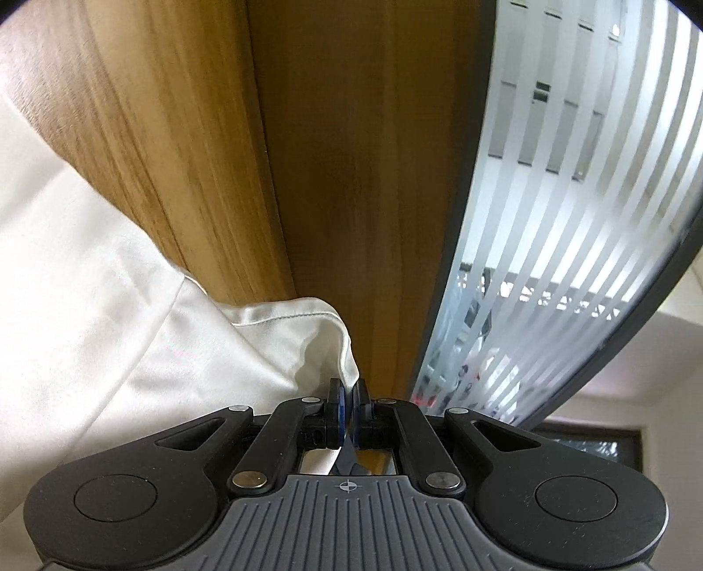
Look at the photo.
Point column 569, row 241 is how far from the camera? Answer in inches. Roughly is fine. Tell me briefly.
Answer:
9 inches, roughly.
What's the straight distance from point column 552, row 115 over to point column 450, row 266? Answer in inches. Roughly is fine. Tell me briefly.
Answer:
6 inches or so.
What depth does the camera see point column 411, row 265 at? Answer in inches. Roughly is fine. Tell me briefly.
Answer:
Approximately 11 inches.
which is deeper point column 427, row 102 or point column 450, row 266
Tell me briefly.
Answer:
The farther one is point column 450, row 266.
